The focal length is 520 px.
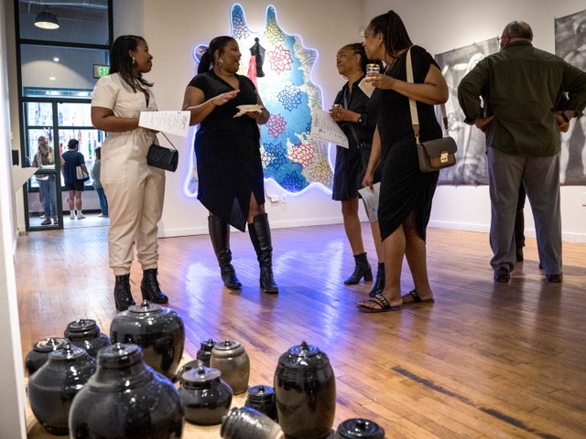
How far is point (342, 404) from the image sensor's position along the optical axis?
1.46m

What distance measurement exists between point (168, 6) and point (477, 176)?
4.17 metres

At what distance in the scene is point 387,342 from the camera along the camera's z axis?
6.63ft

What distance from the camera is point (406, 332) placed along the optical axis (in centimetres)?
215

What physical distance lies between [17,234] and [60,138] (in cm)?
515

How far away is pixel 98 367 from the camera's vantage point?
2.66 ft

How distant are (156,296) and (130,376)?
2.01 metres

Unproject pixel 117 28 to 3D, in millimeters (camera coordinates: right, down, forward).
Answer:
(-2694, -2933, 8027)

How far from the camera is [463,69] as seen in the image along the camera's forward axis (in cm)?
603

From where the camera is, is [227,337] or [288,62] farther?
[288,62]

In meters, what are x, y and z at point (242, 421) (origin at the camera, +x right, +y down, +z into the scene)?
(-0.10, 0.38, 0.98)

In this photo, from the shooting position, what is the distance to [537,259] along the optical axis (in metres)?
3.98

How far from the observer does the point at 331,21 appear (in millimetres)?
7466

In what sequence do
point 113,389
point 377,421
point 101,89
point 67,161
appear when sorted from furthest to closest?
point 67,161
point 101,89
point 377,421
point 113,389

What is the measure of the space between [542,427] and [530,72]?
2424 mm

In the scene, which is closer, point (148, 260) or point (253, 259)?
point (148, 260)

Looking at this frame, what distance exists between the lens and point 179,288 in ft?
10.3

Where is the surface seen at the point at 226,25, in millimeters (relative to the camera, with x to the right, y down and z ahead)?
(-845, -2475, 6647)

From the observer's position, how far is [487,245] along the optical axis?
478 cm

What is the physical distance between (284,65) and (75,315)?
5.26 metres

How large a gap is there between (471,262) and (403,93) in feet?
6.50

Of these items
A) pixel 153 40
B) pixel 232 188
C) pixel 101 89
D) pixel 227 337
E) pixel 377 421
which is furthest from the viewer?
pixel 153 40

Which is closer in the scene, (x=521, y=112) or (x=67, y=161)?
(x=521, y=112)
